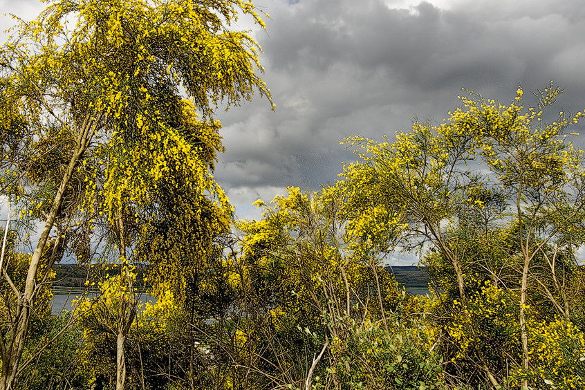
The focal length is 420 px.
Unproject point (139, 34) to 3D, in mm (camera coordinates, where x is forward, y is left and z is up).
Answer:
(6655, 2646, 2752)

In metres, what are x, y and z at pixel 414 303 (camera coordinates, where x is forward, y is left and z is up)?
(16.29, -4.03, -3.55)

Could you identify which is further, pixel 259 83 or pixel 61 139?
pixel 259 83

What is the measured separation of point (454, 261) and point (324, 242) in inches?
185

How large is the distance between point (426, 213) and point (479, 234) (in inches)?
105

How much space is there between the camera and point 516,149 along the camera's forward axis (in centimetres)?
1417

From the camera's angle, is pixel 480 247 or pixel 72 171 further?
pixel 480 247

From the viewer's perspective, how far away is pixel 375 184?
16.1 meters

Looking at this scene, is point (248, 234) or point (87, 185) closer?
point (87, 185)

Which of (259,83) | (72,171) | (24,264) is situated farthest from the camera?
(24,264)

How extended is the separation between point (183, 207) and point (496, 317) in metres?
10.8

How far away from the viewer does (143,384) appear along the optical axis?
7.11 meters

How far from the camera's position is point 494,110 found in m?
14.6

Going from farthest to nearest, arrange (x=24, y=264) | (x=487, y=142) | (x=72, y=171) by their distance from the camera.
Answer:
(x=487, y=142), (x=24, y=264), (x=72, y=171)

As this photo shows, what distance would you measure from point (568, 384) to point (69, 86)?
27.0ft

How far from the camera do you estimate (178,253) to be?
9357 mm

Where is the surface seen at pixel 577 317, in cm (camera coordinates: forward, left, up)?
(1378, -772, -318)

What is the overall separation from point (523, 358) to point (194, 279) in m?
8.68

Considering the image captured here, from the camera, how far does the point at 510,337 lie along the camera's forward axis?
14.7 meters

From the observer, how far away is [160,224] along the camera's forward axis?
8.80 meters

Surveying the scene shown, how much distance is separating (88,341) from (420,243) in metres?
10.9

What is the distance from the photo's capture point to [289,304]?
43.1 feet

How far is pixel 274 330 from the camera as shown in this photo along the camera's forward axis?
1186cm
